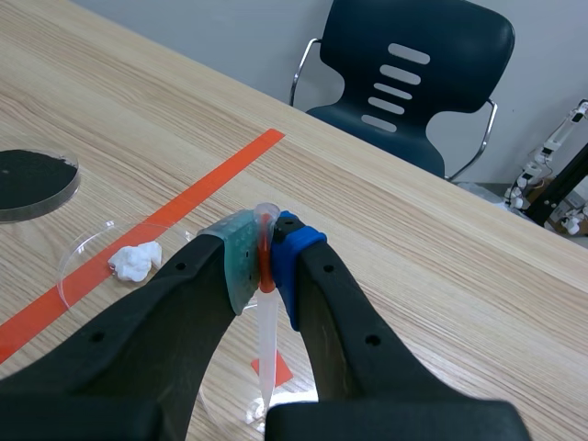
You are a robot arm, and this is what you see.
For this image, determine the depth of pixel (524, 74).
Answer: 1220 mm
For this image, determine the depth of pixel (95, 220).
Answer: 272 mm
For this image, determine the depth of pixel (124, 89).
Answer: 400 mm
For this image, determine the depth of pixel (244, 396).
Answer: 210 mm
For this image, determine the depth of pixel (154, 113).
Answer: 382 mm
For this image, determine the depth of pixel (196, 412).
Answer: 199 mm
How far is pixel (124, 89) from pixel (569, 68)?
Answer: 1432 mm
What's the z-distance of pixel (569, 68) from the camera?
Answer: 1213 mm
